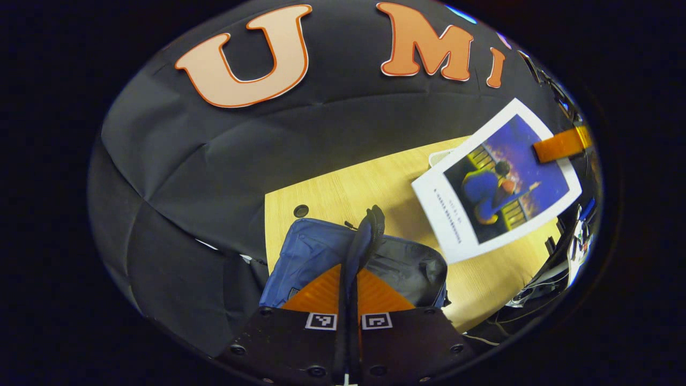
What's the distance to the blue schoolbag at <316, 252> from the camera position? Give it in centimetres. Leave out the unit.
37.8
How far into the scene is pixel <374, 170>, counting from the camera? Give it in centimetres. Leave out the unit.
66.6
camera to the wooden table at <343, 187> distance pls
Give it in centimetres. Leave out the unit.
63.6
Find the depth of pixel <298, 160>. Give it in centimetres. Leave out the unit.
57.9
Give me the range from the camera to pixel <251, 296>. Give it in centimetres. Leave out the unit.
51.4
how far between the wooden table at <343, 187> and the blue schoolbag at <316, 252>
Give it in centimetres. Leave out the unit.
32.3
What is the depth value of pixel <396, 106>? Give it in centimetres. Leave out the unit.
46.0
